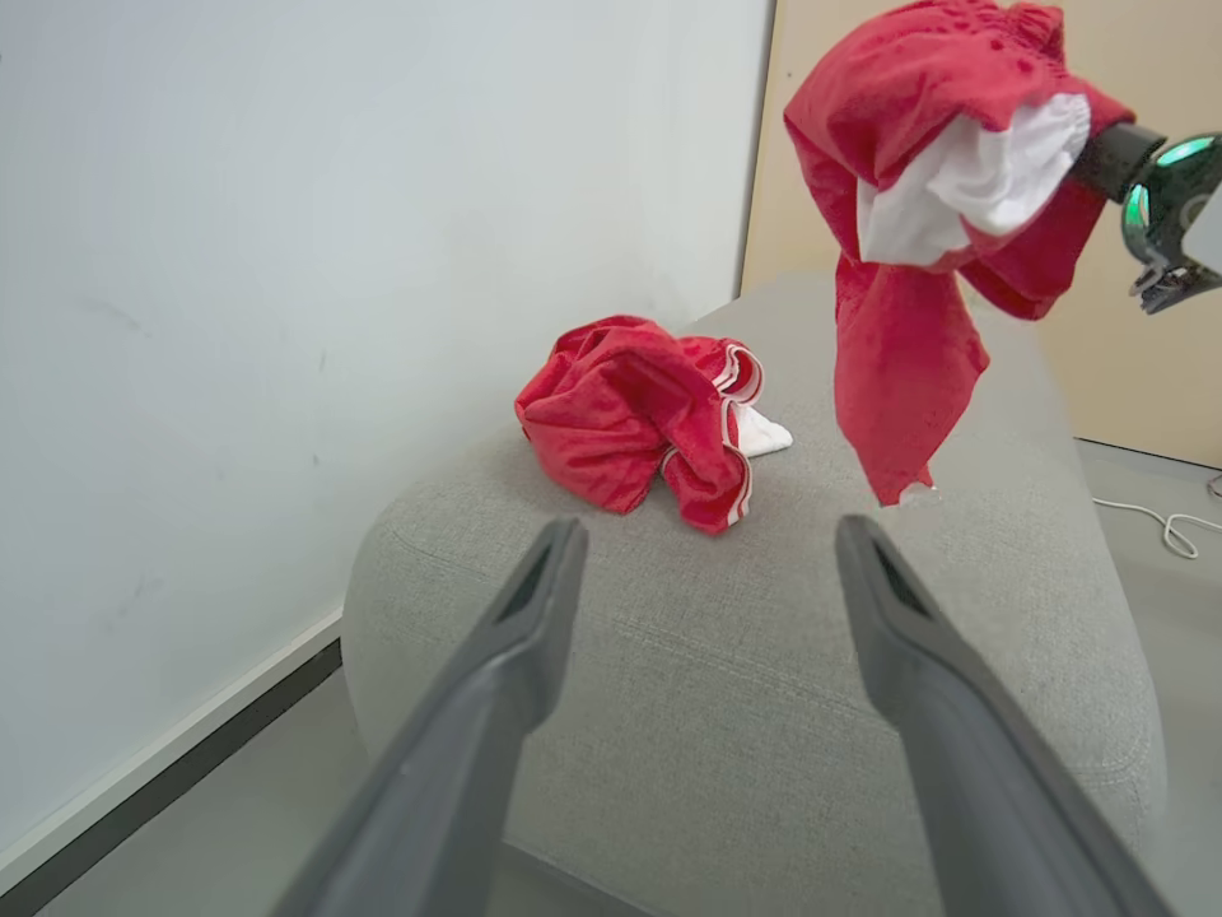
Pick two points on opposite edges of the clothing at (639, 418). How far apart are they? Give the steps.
Physical size ≈ 12.6 cm
Endpoints: (618, 512), (661, 327)
Size in the image = √((661 - 618)² + (512 - 327)²) = 190 px
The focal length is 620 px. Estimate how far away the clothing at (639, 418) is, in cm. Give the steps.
Depth = focal length × physical size / size in the image = 620 × 12.6 / 190 = 41.1 cm
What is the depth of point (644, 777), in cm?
36.7
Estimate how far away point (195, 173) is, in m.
0.453
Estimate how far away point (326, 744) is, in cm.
63.6
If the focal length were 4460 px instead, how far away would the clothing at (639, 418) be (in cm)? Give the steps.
Depth = focal length × physical size / size in the image = 4460 × 12.6 / 190 = 295.8 cm
